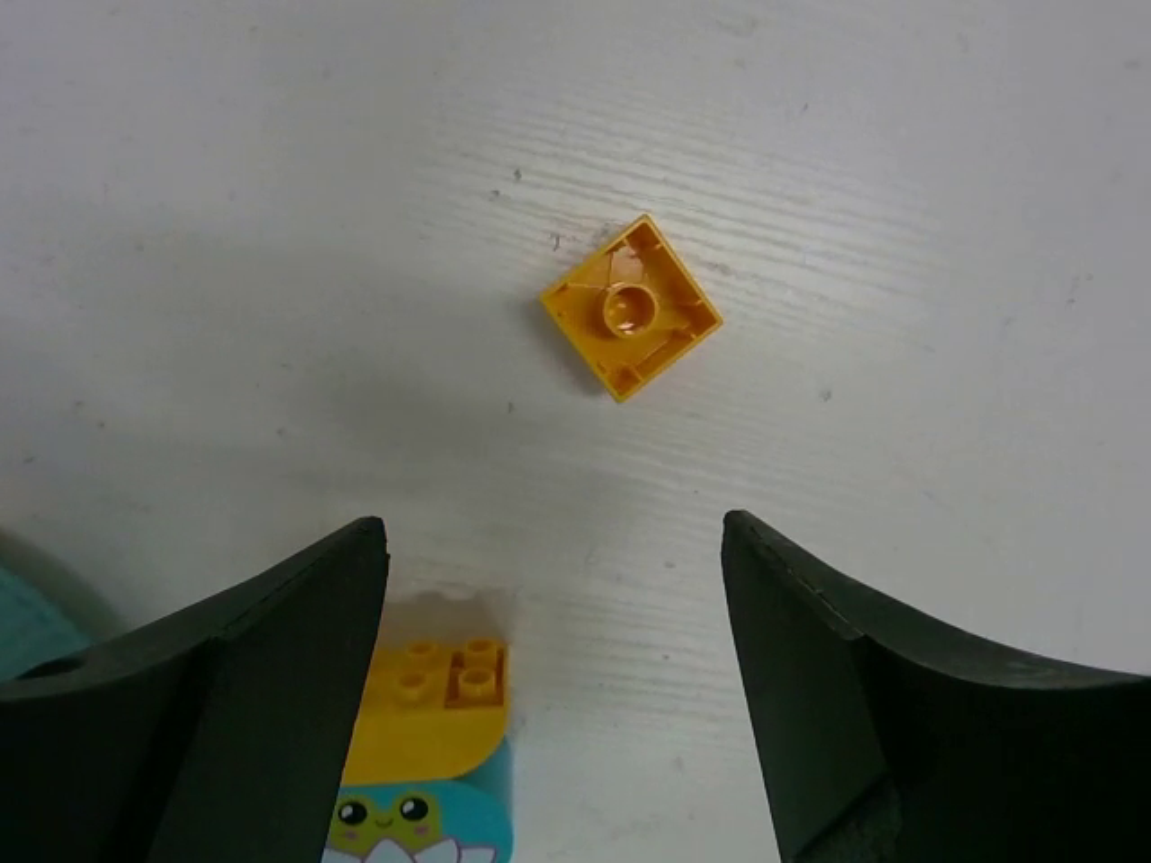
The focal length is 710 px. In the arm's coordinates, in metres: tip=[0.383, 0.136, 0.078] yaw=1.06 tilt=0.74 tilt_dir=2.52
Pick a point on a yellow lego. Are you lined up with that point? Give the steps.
Yellow lego: at (630, 306)
Going straight down, the gripper lands at: (544, 483)
Error right in the image ~ 0.021 m
Error up in the image ~ 0.046 m
Image right, in the arm's axes = (cos(yaw), sin(yaw)) = (cos(1.06), sin(1.06)) = (0.489, 0.872)
Image up, in the arm's axes = (-sin(yaw), cos(yaw)) = (-0.872, 0.489)
Move = error right * image right + error up * image up = 0.021 * (0.489, 0.872) + 0.046 * (-0.872, 0.489) = (-0.030, 0.041) m
Goal = tip + move = (0.383, 0.136) + (-0.030, 0.041) = (0.353, 0.177) m
Distance to move = sqrt((-0.030)**2 + 0.041**2) = 0.051 m
Lined up (within 0.02 m)? 0.051 >= 0.02, so no
